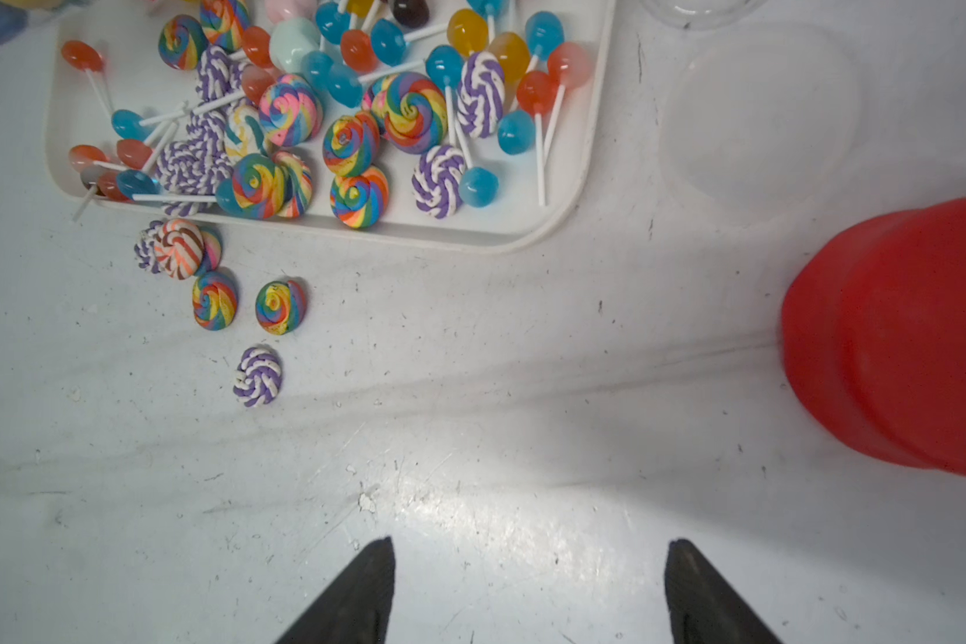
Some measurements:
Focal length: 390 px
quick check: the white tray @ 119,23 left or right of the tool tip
left
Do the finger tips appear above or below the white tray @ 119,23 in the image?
below
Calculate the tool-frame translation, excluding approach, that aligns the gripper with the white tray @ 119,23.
229 mm to the left and 137 mm up
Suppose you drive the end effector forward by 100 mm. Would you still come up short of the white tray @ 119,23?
yes
